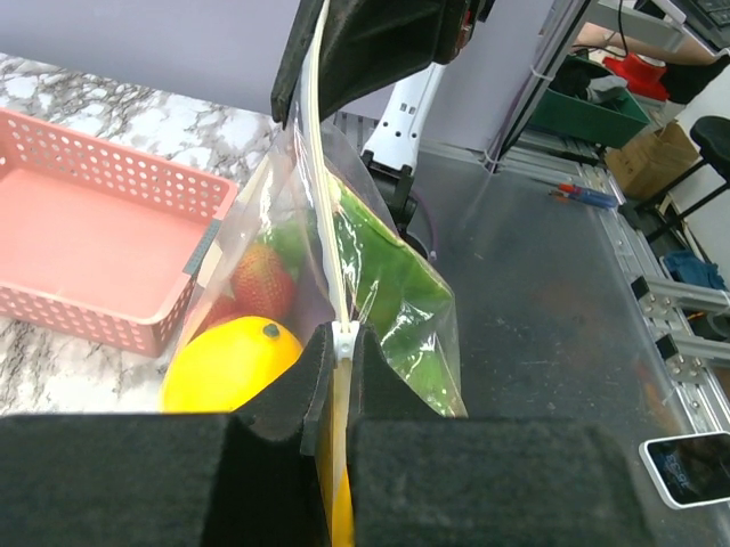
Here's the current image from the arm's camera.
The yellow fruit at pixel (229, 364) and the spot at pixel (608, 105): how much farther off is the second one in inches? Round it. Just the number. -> 34
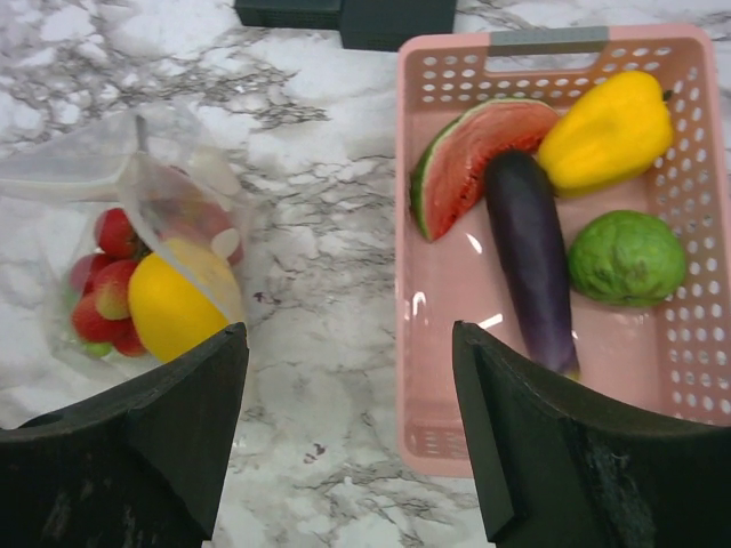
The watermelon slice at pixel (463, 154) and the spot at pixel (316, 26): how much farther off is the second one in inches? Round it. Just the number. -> 2
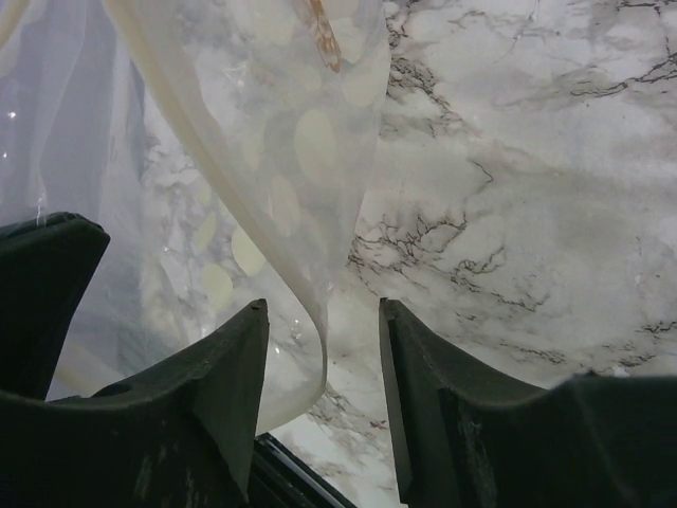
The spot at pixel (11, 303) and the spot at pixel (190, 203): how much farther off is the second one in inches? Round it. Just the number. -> 12
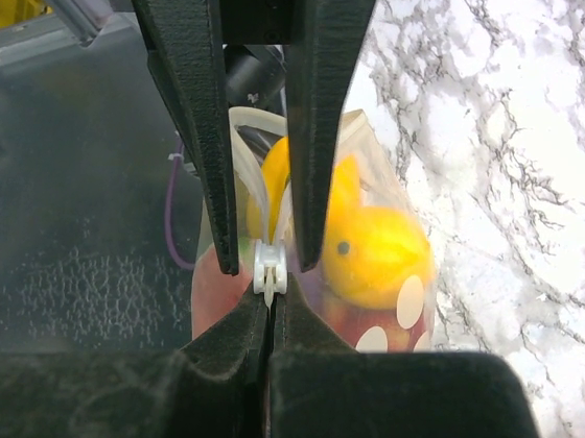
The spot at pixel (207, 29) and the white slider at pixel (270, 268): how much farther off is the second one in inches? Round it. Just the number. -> 2
